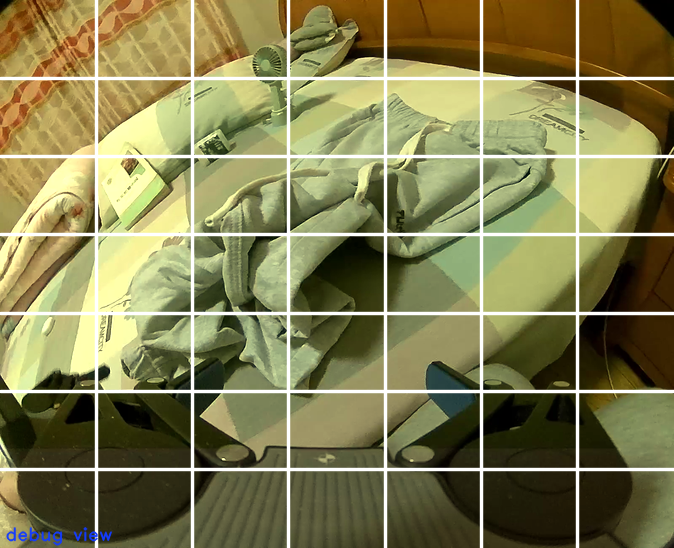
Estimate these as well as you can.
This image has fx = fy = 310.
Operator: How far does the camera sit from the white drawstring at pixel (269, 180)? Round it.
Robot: 25 cm.
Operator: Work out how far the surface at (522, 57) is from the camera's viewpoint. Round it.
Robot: 40 cm.
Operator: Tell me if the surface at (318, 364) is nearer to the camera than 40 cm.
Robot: Yes.
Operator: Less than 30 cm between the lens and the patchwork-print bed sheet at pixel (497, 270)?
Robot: Yes.
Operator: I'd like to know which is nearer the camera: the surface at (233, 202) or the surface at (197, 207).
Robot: The surface at (233, 202).
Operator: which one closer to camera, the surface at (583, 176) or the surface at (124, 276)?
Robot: The surface at (583, 176).
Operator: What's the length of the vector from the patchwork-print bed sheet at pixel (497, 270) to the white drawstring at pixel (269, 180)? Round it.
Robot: 21 cm.
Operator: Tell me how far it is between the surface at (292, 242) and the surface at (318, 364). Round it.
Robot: 10 cm.
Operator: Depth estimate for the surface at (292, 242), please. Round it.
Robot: 22 cm.
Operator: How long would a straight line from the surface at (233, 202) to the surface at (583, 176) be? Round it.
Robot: 38 cm.
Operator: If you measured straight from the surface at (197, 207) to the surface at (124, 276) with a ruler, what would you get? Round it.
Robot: 21 cm.
